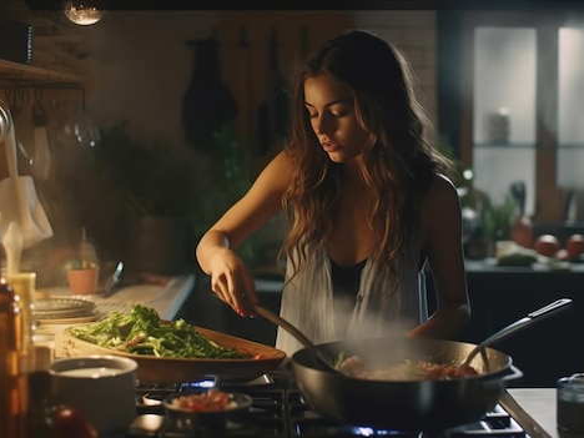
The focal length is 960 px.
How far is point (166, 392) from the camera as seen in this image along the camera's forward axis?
1669 mm

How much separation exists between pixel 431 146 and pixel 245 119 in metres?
2.17

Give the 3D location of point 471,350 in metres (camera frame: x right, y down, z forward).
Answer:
(0.30, 0.22, 1.58)

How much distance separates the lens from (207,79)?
4289 mm

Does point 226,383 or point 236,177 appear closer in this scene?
point 226,383

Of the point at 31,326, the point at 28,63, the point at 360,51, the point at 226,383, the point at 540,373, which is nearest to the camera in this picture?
the point at 31,326

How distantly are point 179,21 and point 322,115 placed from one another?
8.17 ft

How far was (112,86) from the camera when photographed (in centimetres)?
427

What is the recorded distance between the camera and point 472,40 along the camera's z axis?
14.5 ft

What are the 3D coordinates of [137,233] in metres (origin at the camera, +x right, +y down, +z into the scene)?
(-0.62, 0.06, 3.88)

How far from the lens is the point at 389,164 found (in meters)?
2.11

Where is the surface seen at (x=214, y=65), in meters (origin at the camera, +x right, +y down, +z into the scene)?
(-0.35, -0.68, 4.29)

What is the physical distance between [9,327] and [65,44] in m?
2.66

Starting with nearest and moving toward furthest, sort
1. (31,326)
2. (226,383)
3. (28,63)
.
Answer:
(31,326) < (226,383) < (28,63)

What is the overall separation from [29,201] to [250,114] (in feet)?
5.03

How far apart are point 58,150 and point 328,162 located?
1.72 meters

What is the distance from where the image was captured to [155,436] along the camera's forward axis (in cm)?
136

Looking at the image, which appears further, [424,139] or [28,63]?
[28,63]

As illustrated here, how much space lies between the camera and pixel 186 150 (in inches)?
171

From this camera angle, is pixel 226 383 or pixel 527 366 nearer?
pixel 226 383

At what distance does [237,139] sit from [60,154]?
32.5 inches

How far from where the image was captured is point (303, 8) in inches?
74.8

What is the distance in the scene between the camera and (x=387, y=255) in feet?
6.91
